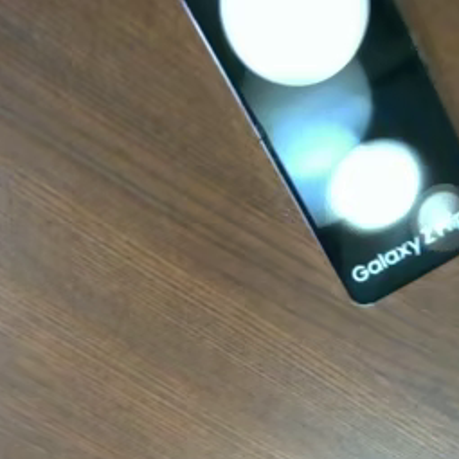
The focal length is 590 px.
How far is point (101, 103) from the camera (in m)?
0.23
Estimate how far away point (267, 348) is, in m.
0.26
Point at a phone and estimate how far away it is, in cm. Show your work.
Position in the image: (315, 53)
Edge pixels: (268, 154), (423, 67)
Apparent span = √((423 − 268)² + (154 − 67)²) = 178 px
Real span ≈ 7.0 cm
Depth = focal length × real span ÷ apparent span = 590 × 7.0 ÷ 178 = 23.2 cm
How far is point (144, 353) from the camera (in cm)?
25.9
